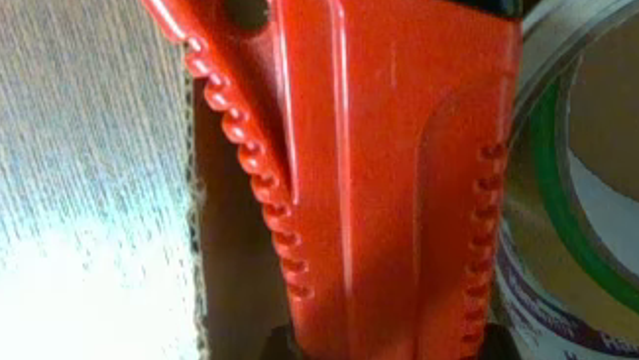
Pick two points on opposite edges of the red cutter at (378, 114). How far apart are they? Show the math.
True size: about 3.3 cm
Edges: (242, 165), (517, 63)
Apparent size = sqrt((517 - 242)^2 + (165 - 63)^2) = 293 px
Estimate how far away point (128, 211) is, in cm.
19.1
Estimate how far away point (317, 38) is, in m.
0.067
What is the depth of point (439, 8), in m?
0.066
